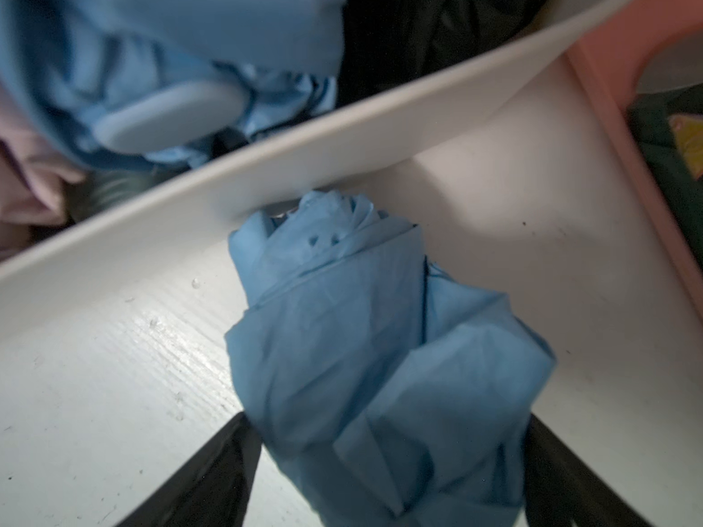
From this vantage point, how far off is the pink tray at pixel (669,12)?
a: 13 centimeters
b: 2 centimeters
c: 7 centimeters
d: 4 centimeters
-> a
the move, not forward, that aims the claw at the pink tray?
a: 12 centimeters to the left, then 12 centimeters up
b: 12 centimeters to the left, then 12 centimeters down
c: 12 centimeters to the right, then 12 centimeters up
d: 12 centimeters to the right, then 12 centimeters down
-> c
